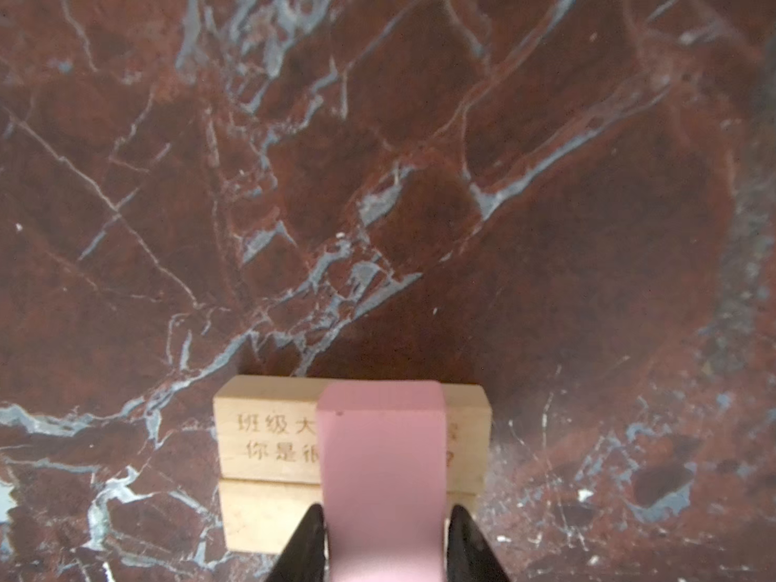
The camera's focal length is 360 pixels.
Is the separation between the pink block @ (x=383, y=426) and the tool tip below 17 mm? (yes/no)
no
